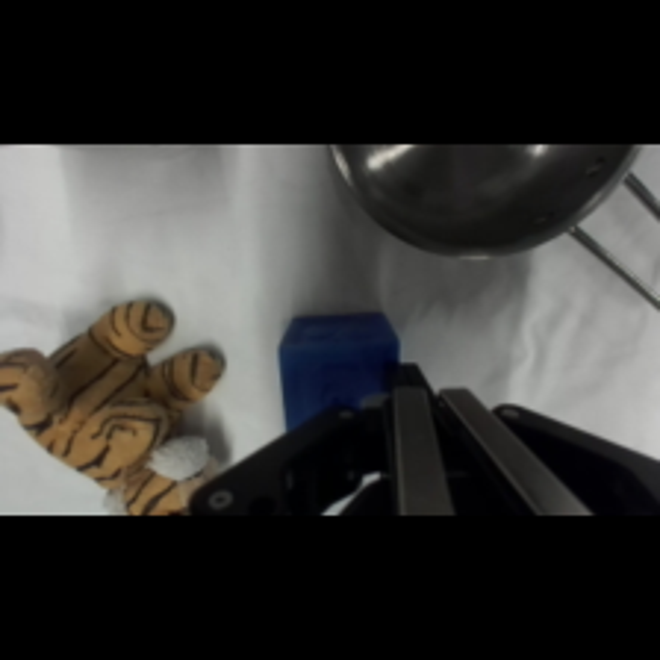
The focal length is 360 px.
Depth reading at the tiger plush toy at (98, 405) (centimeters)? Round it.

I'd say 18 cm.

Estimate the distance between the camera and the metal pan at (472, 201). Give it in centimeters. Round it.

19 cm, roughly.

